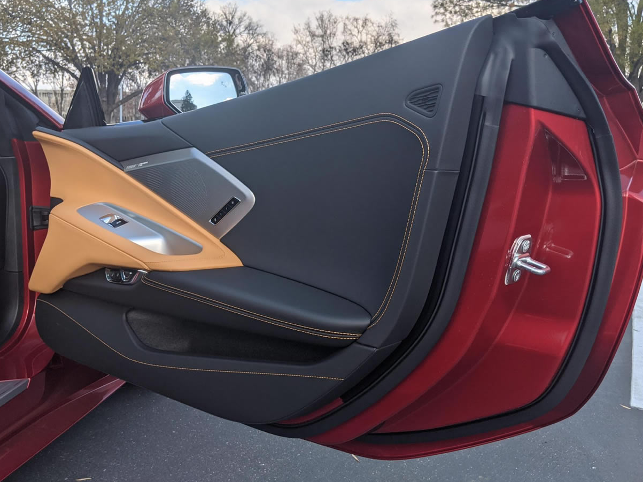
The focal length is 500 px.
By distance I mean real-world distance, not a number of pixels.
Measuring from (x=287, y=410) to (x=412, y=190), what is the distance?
27.6 inches

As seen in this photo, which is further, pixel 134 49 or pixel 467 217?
pixel 134 49

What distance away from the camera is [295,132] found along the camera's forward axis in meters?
1.44

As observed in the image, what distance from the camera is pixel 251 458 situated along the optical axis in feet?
7.21

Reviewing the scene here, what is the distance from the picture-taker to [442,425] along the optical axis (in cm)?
151

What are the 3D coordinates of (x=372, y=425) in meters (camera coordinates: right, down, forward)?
(0.14, 0.51, 1.41)

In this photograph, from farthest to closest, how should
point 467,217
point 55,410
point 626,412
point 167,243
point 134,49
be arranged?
point 134,49
point 626,412
point 55,410
point 167,243
point 467,217

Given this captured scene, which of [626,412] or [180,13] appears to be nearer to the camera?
[626,412]

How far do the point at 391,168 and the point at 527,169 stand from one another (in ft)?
1.06

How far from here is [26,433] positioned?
5.89ft

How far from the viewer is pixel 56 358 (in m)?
2.08

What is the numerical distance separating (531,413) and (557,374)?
0.45 ft

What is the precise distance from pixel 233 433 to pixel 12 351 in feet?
3.33

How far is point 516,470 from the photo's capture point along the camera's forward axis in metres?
2.16

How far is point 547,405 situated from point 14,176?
211 cm

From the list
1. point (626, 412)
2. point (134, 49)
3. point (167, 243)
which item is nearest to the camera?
point (167, 243)

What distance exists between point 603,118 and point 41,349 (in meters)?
2.14

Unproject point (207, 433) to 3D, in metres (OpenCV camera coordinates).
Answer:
(-0.54, 0.90, 2.36)

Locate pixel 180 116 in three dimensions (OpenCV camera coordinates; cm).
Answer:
(-47, -42, 166)

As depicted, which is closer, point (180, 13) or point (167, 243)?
point (167, 243)

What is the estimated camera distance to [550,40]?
3.83 feet

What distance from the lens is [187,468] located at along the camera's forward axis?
212cm

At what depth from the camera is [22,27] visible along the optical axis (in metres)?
20.0
